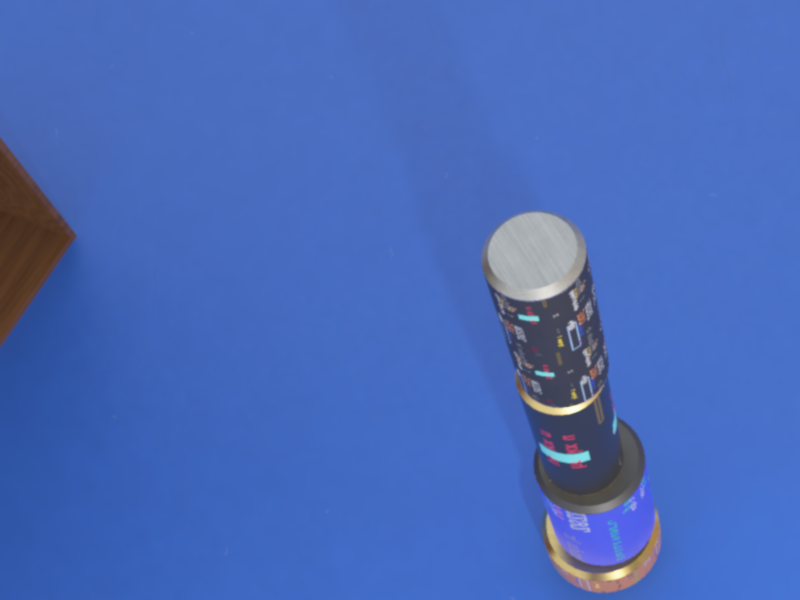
(1) Let me know the depth of the can at <547, 307>. [centimetres]
Solution: 70.4
(2) How far off is the can at <547, 307> from the surface at <513, 296> (centimetres)?
Solution: 1.9
(3) distance camera the surface at <607, 522>
[centimetres]
Solution: 93.4
(4) I'm trying to tell which is farther from the camera, the surface at <644, 575> or the surface at <542, 454>.
Solution: surface at <644, 575>
